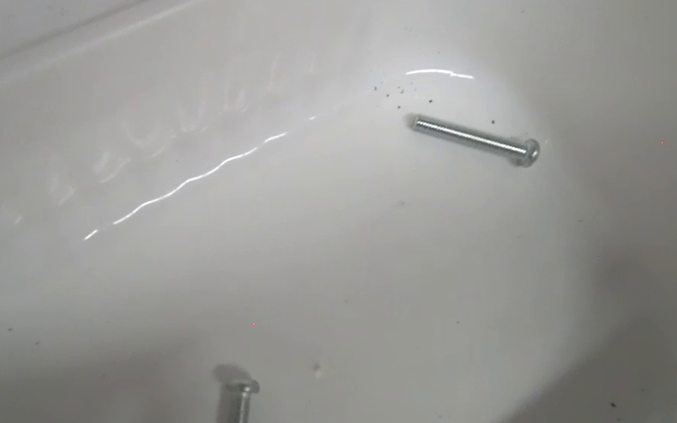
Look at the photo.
The distance from the camera to pixel (516, 147) is eight inches.
The z-distance from the camera to pixel (327, 294) is six inches.
From where the picture was taken, pixel (49, 26) is about seven inches away.
The estimated depth of pixel (634, 85) from the camera is seven inches.
The camera sees pixel (391, 195) at a depth of seven inches.
The image puts pixel (605, 119) at a depth of eight inches.
